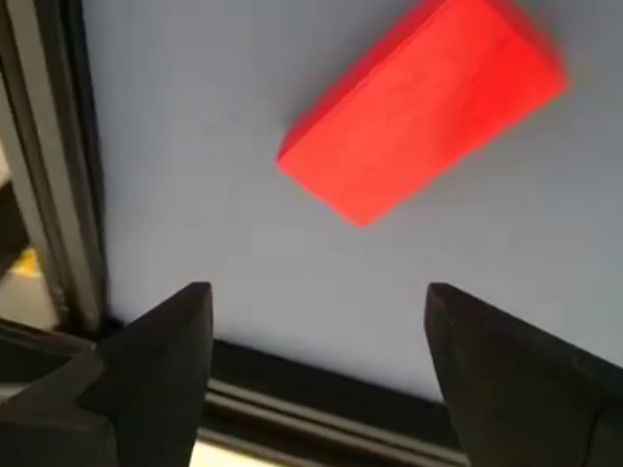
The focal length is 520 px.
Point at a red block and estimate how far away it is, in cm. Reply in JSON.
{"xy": [459, 71], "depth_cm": 9.7}
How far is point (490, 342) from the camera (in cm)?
8.2
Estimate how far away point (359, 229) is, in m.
0.151
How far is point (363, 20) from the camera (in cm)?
10.9
